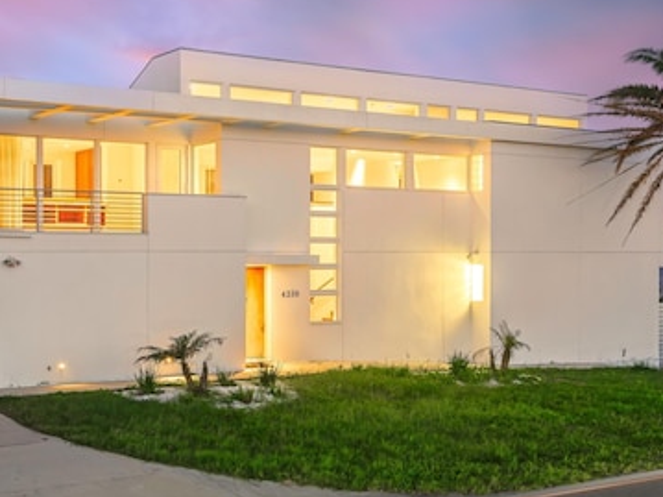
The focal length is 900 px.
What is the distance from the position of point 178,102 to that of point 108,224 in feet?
9.36

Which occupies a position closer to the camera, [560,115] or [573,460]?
[573,460]

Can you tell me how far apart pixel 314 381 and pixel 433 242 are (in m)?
7.22

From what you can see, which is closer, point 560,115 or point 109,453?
point 109,453

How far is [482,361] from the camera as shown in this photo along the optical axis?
22.8m

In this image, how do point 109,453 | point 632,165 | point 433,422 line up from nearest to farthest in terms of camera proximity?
1. point 109,453
2. point 433,422
3. point 632,165

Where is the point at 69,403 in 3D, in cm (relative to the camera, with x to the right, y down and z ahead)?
(-401, 238, 1344)

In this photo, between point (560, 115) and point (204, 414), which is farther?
point (560, 115)

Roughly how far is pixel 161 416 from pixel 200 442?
1719mm

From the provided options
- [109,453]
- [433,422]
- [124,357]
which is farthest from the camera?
[124,357]

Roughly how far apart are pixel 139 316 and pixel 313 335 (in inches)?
188

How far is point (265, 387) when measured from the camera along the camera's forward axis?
15.0m

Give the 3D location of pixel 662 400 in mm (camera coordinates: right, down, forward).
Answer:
(5322, 2458, 15272)

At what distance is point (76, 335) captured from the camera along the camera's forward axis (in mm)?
16389

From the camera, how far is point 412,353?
22.0 metres

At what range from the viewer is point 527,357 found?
2346 cm

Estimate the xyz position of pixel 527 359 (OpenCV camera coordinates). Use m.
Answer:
(4.91, 2.81, 23.45)

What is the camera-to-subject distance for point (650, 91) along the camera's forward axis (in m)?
20.8

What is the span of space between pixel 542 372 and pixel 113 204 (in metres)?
9.85

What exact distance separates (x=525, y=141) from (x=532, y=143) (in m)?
0.26

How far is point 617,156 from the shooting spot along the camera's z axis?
23424 mm

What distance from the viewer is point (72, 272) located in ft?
53.6

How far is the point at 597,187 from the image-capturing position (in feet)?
81.1
